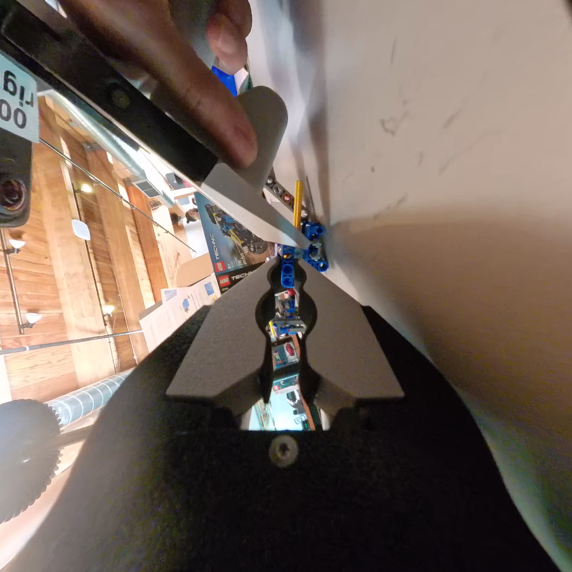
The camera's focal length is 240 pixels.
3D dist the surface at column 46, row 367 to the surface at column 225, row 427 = 3.89 meters.
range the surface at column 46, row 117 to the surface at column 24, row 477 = 4.70 meters.
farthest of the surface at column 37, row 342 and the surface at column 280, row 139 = The surface at column 37, row 342.
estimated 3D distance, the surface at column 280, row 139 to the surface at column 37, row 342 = 3.87 meters.
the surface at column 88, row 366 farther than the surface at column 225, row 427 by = 3.02 meters.
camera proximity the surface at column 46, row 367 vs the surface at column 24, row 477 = The surface at column 24, row 477.
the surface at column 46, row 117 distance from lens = 3.43 meters.
